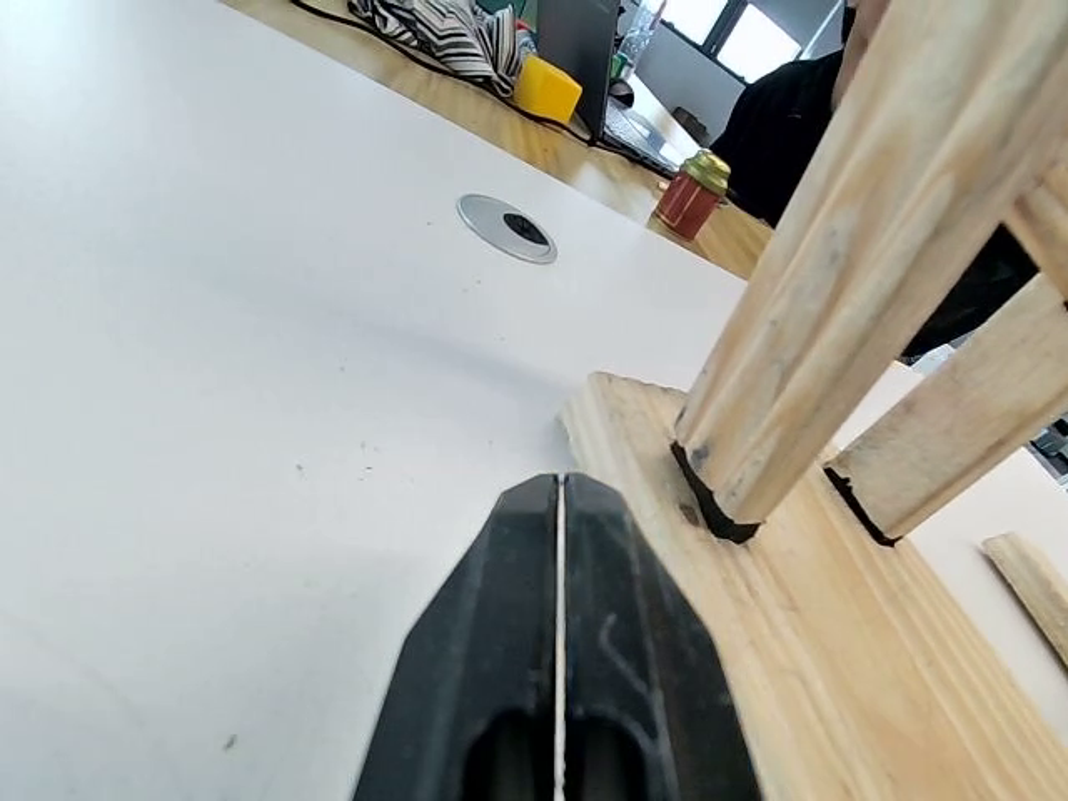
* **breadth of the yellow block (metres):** 0.06
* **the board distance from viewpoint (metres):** 0.12
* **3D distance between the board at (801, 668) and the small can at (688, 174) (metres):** 0.50
